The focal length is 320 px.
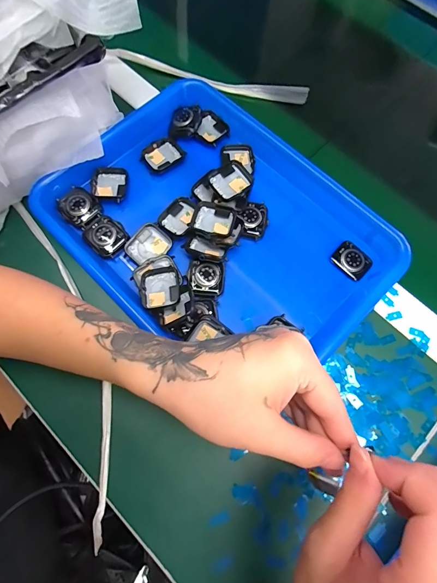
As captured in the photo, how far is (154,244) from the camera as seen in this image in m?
0.34

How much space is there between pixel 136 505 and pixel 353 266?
1.001 ft

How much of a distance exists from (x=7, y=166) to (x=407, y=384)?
1.437ft

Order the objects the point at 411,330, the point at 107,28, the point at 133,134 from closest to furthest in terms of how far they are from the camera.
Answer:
1. the point at 107,28
2. the point at 411,330
3. the point at 133,134

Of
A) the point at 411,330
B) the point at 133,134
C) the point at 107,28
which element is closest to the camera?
the point at 107,28

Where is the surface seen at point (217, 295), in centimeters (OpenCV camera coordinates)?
(-0.2, 0.4, 32.1)

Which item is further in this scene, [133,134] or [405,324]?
[133,134]

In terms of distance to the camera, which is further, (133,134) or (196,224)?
(133,134)

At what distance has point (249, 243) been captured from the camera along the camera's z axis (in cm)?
34.1

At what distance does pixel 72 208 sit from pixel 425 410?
409 mm

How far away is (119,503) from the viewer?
27.5 centimetres

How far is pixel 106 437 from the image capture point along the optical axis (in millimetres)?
287

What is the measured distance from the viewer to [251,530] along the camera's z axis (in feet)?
0.88

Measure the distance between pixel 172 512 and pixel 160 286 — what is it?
0.20 m

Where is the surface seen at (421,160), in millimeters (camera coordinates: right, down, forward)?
(628, -407, 991)

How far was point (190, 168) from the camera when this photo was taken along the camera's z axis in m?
0.37

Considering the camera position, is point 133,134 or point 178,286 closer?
point 178,286

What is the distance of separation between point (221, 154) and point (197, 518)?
0.37 meters

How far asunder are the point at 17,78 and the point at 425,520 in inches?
15.48

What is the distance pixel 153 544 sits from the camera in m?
0.27

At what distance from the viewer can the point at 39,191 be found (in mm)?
332

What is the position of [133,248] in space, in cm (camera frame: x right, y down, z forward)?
(-8.9, -4.5, 33.2)

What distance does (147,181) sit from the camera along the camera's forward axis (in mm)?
363
